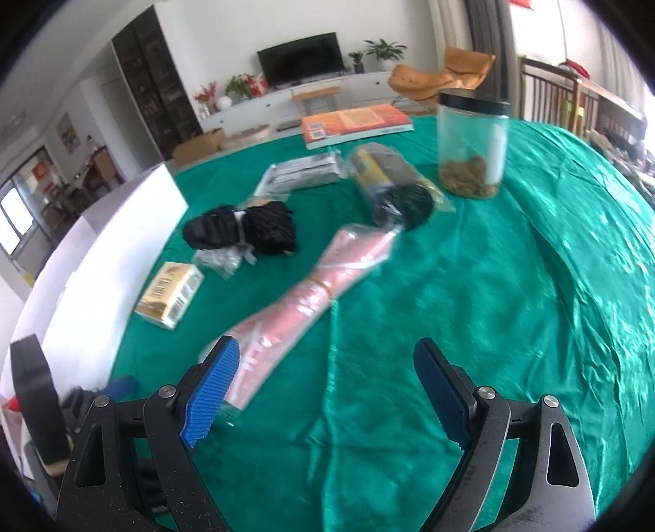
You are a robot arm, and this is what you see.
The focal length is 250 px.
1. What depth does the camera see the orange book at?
I'd say 16.6 inches.
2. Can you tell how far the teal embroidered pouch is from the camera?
I can't find the teal embroidered pouch in this picture.
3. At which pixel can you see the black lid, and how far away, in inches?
(473,103), 6.8 inches
